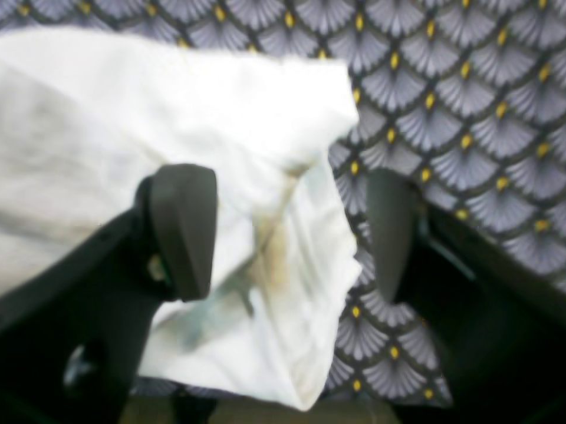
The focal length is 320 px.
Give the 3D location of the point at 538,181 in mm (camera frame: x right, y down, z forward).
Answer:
(136, -16, 167)

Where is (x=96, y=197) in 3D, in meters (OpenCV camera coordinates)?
(-0.095, -0.007, 0.167)

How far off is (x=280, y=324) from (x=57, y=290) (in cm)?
12.1

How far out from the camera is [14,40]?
171 millimetres

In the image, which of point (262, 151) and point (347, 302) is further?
point (347, 302)

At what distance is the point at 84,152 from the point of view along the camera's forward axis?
0.541 ft

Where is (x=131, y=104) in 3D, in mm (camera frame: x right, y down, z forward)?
(-75, -53, 162)

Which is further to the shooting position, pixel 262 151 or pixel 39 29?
pixel 39 29

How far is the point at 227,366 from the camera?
167mm

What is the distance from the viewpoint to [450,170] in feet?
0.562

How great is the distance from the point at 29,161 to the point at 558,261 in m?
0.280

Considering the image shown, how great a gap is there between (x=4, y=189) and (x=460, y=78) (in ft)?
0.793

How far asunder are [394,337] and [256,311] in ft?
0.254

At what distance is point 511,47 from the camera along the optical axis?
17.0cm

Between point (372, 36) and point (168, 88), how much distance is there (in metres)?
0.111

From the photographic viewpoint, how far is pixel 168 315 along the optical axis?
0.566 ft

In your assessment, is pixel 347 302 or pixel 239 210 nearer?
pixel 239 210

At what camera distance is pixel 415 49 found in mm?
172

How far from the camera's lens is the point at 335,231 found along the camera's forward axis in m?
0.166

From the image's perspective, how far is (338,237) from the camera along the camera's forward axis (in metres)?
0.166

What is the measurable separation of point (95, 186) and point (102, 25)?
0.090 metres
